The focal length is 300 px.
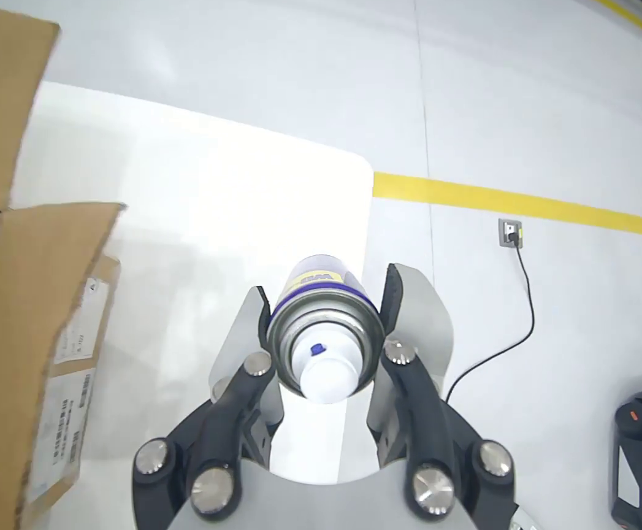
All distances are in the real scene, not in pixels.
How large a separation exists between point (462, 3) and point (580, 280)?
4.762ft

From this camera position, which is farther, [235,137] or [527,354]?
[527,354]

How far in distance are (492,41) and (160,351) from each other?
189.7cm

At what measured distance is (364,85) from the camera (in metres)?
1.161

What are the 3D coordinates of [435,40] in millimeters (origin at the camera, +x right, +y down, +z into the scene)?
(513, -1007, 1295)

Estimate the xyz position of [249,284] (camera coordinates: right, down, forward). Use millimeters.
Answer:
(-84, 29, 347)

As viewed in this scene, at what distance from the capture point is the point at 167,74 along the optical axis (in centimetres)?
99.9

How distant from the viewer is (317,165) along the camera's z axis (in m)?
0.388

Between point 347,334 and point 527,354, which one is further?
point 527,354

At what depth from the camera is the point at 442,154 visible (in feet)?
3.867

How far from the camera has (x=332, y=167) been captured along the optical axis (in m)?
0.392

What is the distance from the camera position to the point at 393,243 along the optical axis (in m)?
1.048

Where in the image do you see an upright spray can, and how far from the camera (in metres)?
(321, 332), 0.090 metres

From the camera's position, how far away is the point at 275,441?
32.2cm

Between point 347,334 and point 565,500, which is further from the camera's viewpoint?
point 565,500

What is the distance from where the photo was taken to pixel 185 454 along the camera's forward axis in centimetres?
7.1

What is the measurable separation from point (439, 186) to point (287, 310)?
1.190m

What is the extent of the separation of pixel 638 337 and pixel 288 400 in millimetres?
1805
